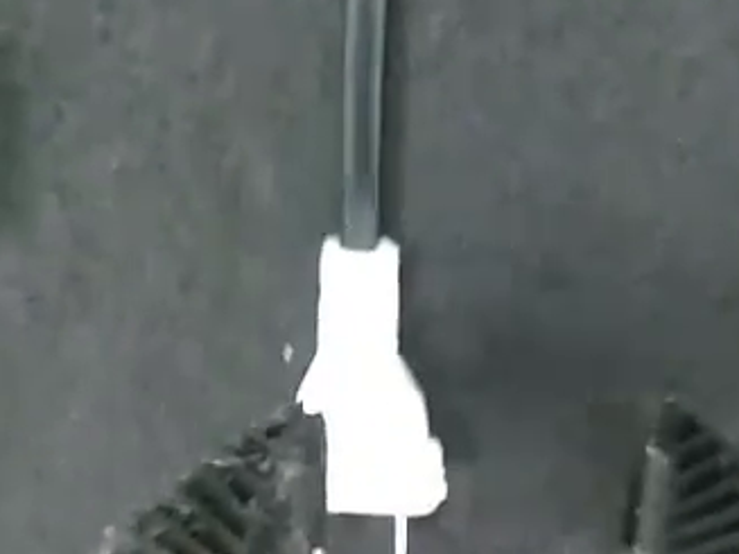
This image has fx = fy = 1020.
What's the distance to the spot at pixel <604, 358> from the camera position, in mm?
148 millimeters
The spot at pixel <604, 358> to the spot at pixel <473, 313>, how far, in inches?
0.8 inches
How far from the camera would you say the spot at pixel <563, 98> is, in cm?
12.9 centimeters
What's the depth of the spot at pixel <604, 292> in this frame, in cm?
14.3 centimeters
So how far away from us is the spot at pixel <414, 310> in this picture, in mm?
147 millimeters
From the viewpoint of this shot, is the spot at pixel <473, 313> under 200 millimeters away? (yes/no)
yes
